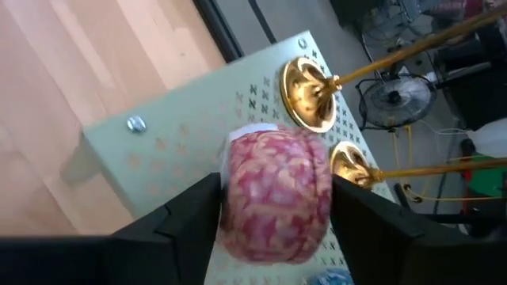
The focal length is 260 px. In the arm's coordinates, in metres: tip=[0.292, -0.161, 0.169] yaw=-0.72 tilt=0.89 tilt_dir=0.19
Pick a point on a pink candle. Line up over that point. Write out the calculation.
Pink candle: pixel (277, 197)
Spot straight below the gripper: (147, 204)
Offset right in the image ~ -0.018 m (measured parallel to the ground, though from here the point appears right of the landing spot)
Offset up in the image ~ -0.008 m (measured parallel to the ground, though from here the point appears above the landing spot)
Image right, in the arm's axes = (cos(yaw), sin(yaw)) = (cos(-0.72), sin(-0.72)) = (0.752, -0.659)
Image up, in the arm's axes = (-sin(yaw), cos(yaw)) = (0.659, 0.752)
Move = offset right * image right + offset up * image up = -0.018 * (0.752, -0.659) + (-0.008) * (0.659, 0.752) = (-0.019, 0.006) m
New position = tip + move = (0.292, -0.161) + (-0.019, 0.006) = (0.273, -0.155) m
Length of the move = sqrt((-0.019)**2 + 0.006**2) = 0.01992 m
Lined up to begin with (within 0.02 m)? 0.01992 < 0.02, so yes
